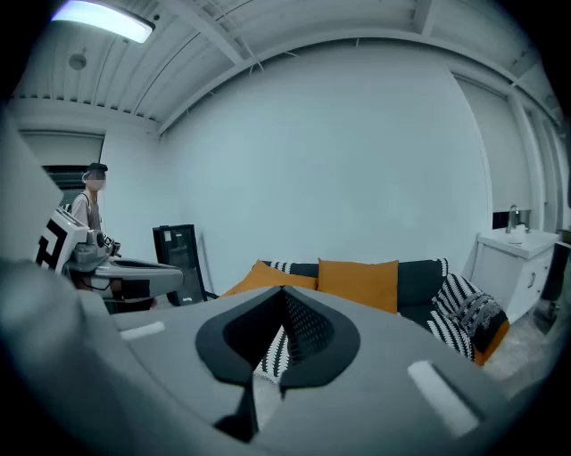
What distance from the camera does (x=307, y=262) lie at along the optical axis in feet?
3.415

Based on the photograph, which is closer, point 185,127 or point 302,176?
point 302,176

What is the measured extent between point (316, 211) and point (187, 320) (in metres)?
0.975

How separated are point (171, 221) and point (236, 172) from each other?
1.487 m

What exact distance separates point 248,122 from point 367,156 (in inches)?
43.15

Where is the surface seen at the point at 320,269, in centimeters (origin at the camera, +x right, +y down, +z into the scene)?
(23.3, 29.2, 86.2)

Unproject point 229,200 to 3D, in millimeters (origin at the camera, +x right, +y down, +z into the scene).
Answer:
(-547, -245, 1248)

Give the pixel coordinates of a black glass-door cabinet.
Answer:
(183,259)

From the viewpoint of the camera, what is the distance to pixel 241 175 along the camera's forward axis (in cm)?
116.9

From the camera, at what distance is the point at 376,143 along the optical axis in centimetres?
75.9

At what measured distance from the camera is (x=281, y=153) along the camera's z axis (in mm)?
1014

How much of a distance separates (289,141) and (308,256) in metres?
0.939

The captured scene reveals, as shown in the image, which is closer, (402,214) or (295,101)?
(402,214)

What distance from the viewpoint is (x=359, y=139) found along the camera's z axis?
31.28 inches

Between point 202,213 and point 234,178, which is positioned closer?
point 234,178

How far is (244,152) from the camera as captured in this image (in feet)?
3.711

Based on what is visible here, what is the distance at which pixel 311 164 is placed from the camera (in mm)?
942

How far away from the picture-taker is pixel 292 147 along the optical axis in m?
0.977
